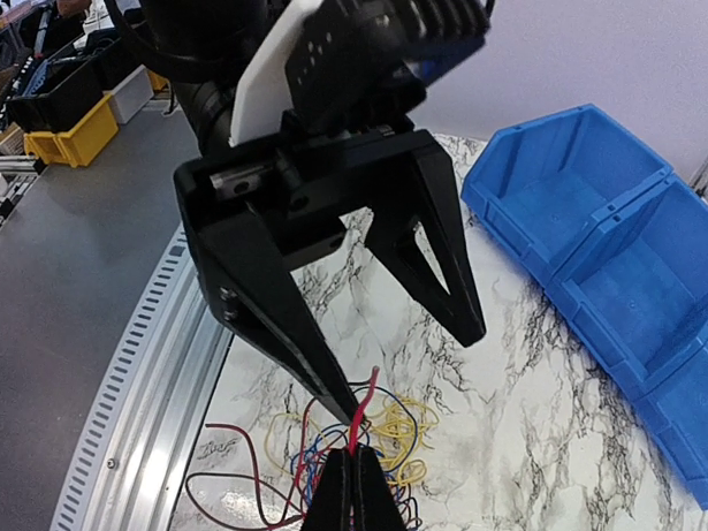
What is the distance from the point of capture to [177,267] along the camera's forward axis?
17.12 inches

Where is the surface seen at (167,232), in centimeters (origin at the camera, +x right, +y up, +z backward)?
(-23.8, 4.2, -46.8)

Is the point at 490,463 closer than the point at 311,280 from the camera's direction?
Yes

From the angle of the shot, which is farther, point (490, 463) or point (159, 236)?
point (159, 236)

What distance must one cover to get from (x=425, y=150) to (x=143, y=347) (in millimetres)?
361

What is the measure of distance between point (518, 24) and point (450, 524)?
62.0 centimetres

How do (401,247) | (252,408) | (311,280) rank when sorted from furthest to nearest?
(311,280)
(252,408)
(401,247)

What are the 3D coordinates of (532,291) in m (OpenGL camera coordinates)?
(0.200, -0.030, -0.415)

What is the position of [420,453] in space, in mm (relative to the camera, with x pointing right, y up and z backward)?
(59, -164, -318)

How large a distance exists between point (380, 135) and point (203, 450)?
310 mm

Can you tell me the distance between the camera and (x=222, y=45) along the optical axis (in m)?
0.143

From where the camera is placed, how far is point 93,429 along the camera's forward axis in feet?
1.047

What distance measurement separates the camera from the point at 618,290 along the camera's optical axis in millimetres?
409

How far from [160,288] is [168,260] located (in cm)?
3.9

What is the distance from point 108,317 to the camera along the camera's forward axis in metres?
0.396

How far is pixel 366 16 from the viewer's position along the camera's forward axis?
6.6 cm

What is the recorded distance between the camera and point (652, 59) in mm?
437

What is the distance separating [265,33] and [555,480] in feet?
1.311

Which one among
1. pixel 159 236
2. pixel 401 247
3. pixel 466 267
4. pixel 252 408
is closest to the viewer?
pixel 466 267

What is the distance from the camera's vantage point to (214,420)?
0.332 meters

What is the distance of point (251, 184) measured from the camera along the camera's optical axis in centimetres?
13.3

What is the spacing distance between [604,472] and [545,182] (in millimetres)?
385

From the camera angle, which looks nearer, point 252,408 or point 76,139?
point 252,408
